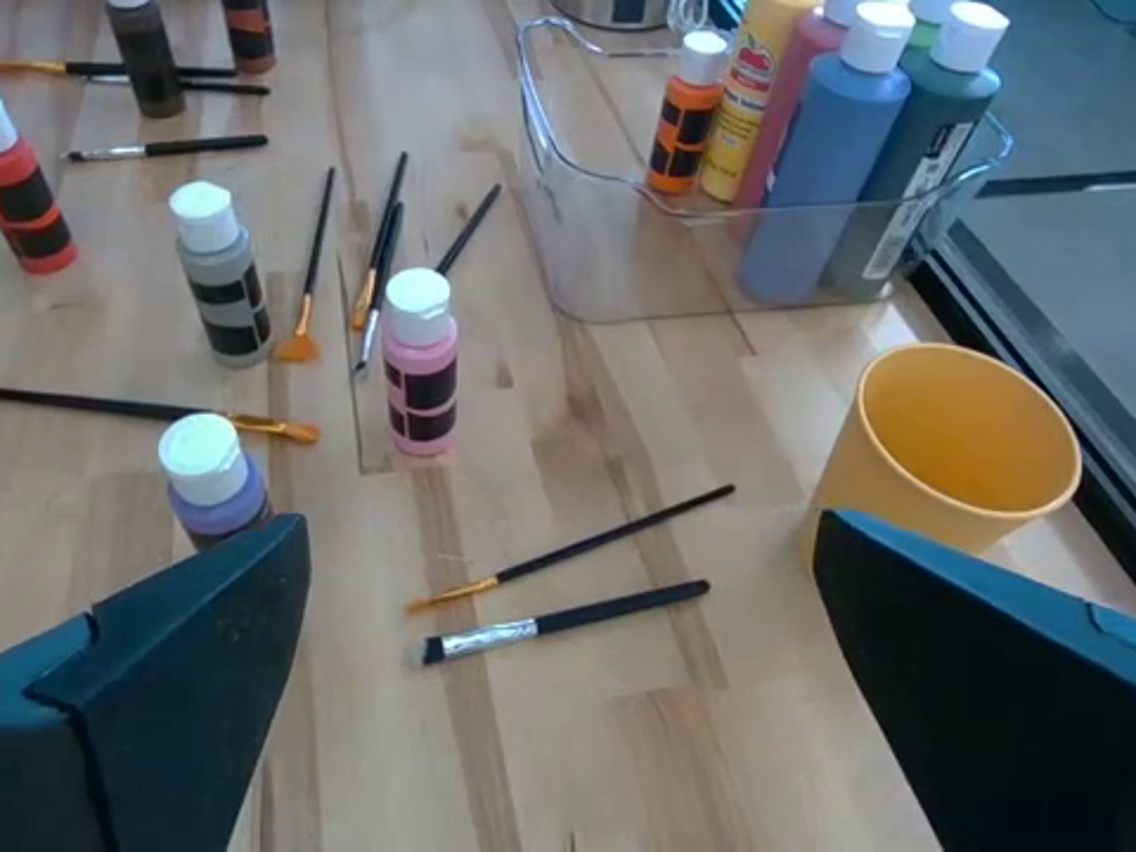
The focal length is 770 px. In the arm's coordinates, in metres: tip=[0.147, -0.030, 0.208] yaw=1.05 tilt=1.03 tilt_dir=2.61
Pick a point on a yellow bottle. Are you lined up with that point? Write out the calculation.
Yellow bottle: at (767, 39)
Going straight down, the gripper lands at: (525, 844)
Gap right in the image ≈ 0.140 m
Gap up in the image ≈ 0.389 m
Image right, in the arm's axes = (cos(yaw), sin(yaw)) = (cos(1.05), sin(1.05)) = (0.498, 0.867)
Image up, in the arm's axes = (-sin(yaw), cos(yaw)) = (-0.867, 0.498)
Move = gap right * image right + gap up * image up = 0.140 * (0.498, 0.867) + 0.389 * (-0.867, 0.498) = (-0.268, 0.315) m
Target = tip + move = (0.147, -0.030) + (-0.268, 0.315) = (-0.121, 0.285) m
Length of the move = sqrt((-0.268)^2 + 0.315^2) = 0.414 m
Lined up (within 0.02 m)? 0.414 >= 0.02, so no
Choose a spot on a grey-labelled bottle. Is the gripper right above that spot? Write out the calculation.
Grey-labelled bottle: at (216, 256)
Going straight down, the gripper lands at: (525, 844)
Gap right in the image ≈ -0.145 m
Gap up in the image ≈ 0.231 m
Image right, in the arm's axes = (cos(yaw), sin(yaw)) = (cos(1.05), sin(1.05)) = (0.498, 0.867)
Image up, in the arm's axes = (-sin(yaw), cos(yaw)) = (-0.867, 0.498)
Move = gap right * image right + gap up * image up = -0.145 * (0.498, 0.867) + 0.231 * (-0.867, 0.498) = (-0.272, -0.011) m
Target = tip + move = (0.147, -0.030) + (-0.272, -0.011) = (-0.125, -0.041) m
Length of the move = sqrt((-0.272)^2 + (-0.011)^2) = 0.272 m
Lined up (within 0.02 m)? 0.272 >= 0.02, so no
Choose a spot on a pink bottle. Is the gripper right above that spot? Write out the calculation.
Pink bottle: at (422, 323)
Going straight down, the gripper lands at: (525, 844)
Gap right in the image ≈ -0.044 m
Gap up in the image ≈ 0.175 m
Image right, in the arm's axes = (cos(yaw), sin(yaw)) = (cos(1.05), sin(1.05)) = (0.498, 0.867)
Image up, in the arm's axes = (-sin(yaw), cos(yaw)) = (-0.867, 0.498)
Move = gap right * image right + gap up * image up = -0.044 * (0.498, 0.867) + 0.175 * (-0.867, 0.498) = (-0.174, 0.049) m
Target = tip + move = (0.147, -0.030) + (-0.174, 0.049) = (-0.027, 0.019) m
Length of the move = sqrt((-0.174)^2 + 0.049^2) = 0.181 m
Lined up (within 0.02 m)? 0.181 >= 0.02, so no
